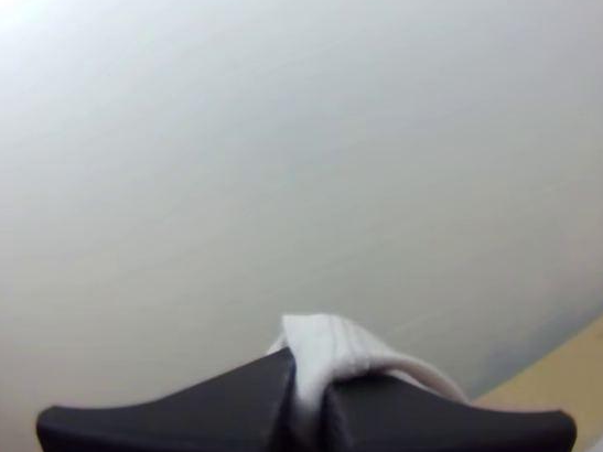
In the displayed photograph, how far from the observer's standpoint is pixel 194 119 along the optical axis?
1.691 feet

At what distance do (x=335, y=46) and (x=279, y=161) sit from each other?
7.83 inches

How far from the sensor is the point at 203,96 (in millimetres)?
514

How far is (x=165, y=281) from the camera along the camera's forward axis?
529mm

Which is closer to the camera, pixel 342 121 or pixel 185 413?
pixel 185 413

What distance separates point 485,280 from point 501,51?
0.416 m

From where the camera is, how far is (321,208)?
1.807 feet

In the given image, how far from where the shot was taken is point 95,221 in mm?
508

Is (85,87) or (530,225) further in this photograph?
(530,225)

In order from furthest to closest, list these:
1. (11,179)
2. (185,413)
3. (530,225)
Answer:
(530,225), (11,179), (185,413)

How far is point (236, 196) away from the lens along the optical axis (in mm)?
533

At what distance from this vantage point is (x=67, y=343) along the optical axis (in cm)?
51.4

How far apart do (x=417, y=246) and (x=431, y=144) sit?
162mm

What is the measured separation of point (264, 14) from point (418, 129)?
0.969ft

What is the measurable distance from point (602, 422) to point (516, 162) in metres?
0.448

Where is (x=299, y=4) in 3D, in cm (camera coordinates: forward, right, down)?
(51.9, -0.4, -34.4)

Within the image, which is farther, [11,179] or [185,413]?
[11,179]

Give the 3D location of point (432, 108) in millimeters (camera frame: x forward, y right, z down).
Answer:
(560, 206, -189)

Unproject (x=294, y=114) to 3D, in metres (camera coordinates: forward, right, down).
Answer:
(0.534, -0.010, -0.162)

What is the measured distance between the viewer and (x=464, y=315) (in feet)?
1.959

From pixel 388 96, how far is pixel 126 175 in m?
0.407

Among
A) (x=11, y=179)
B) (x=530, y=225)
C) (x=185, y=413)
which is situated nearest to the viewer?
(x=185, y=413)

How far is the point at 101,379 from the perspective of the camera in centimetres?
52.5
